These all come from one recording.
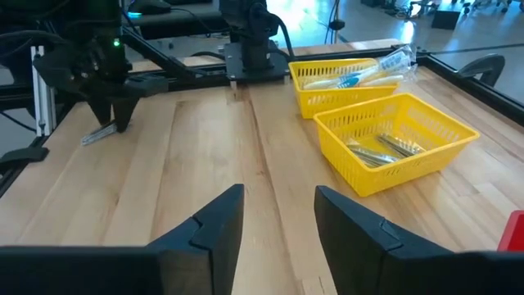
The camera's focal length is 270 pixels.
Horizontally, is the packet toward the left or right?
Left
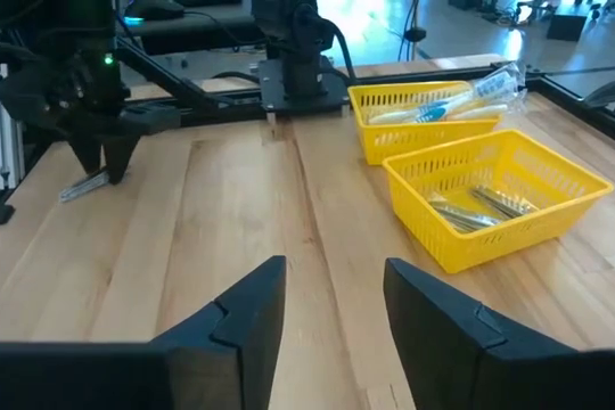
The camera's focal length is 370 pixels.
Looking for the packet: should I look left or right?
Left
